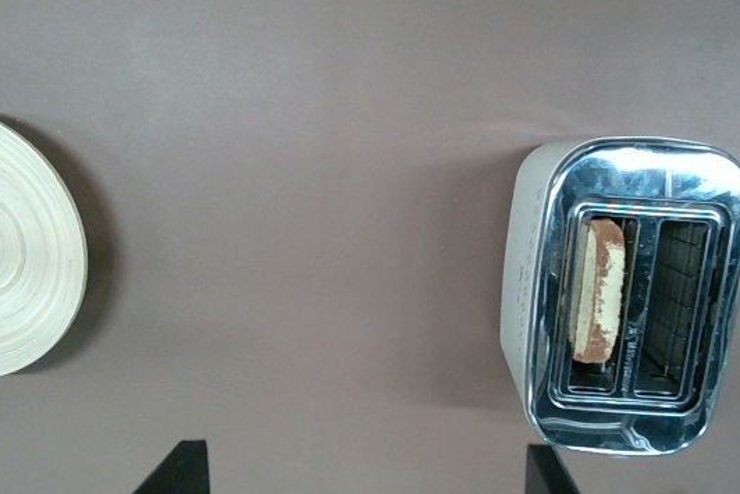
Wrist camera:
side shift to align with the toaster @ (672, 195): 20.3 cm to the right
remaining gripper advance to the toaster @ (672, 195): 23.0 cm
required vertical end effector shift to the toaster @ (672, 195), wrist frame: 8.0 cm up
